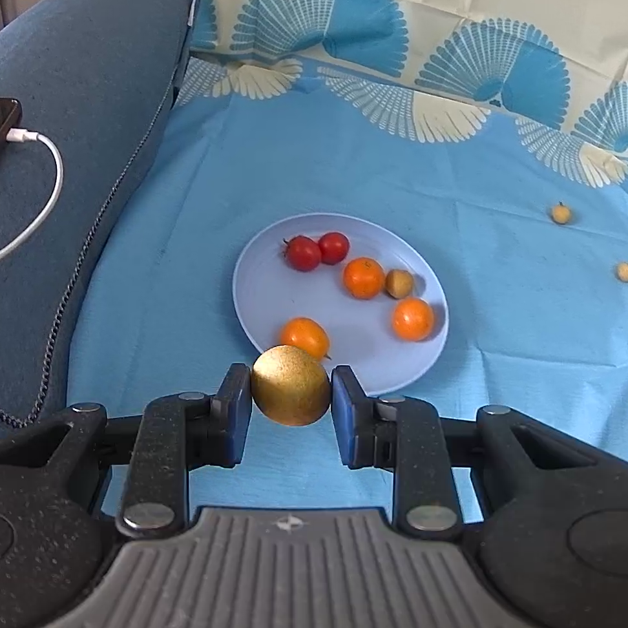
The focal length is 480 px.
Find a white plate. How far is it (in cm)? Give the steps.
Position in the image: (272, 293)
Opposite edges: (239, 256), (446, 338)
Size in pixels = √((446 − 239)² + (338 − 256)²) = 223 px
Physical size ≈ 19.9 cm
Distance from the camera = focal length × physical size / size in pixels = 480 × 19.9 / 223 = 42.8 cm
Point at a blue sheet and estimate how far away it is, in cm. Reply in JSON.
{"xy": [549, 336], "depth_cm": 45.2}
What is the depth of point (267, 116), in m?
0.608
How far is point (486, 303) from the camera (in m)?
0.470
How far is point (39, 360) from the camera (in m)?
0.303
